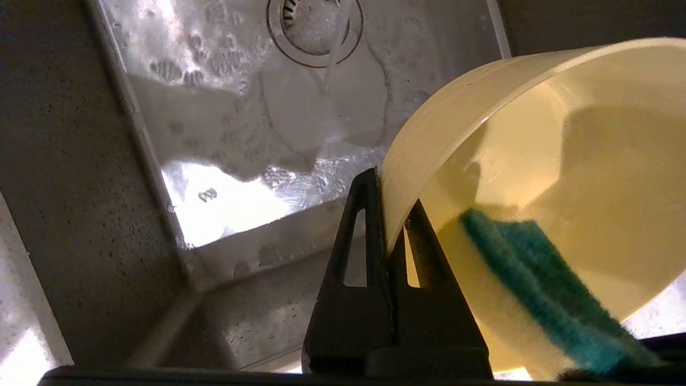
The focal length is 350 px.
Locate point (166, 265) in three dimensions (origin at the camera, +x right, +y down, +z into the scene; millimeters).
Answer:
(-187, 72, 368)

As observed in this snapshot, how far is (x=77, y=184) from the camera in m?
0.265

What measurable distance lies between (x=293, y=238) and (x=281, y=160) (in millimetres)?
98

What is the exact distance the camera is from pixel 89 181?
280 millimetres

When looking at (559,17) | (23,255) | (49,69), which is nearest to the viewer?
(23,255)

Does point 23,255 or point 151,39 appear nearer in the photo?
point 23,255

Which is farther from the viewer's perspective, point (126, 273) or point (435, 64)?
point (435, 64)

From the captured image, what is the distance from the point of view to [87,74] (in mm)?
333

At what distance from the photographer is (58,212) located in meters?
0.232

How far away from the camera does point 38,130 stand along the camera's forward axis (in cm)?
24.1

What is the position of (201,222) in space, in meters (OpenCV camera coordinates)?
(-0.167, 0.030, 0.411)

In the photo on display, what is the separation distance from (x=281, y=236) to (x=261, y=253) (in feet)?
0.104

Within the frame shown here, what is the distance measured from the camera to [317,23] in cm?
43.1

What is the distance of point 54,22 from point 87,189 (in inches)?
6.37

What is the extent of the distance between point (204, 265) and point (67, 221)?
0.186 meters

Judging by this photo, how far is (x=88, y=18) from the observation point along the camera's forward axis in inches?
14.64

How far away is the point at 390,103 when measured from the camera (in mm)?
451

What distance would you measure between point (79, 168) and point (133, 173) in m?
0.089

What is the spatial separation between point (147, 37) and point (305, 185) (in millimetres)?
246

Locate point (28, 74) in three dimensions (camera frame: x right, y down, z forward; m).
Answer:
(-0.226, -0.089, 0.248)

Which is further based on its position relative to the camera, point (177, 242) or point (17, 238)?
point (177, 242)

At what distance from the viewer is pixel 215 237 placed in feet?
1.359

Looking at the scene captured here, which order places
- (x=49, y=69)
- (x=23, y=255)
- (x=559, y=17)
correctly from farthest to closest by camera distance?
1. (x=559, y=17)
2. (x=49, y=69)
3. (x=23, y=255)
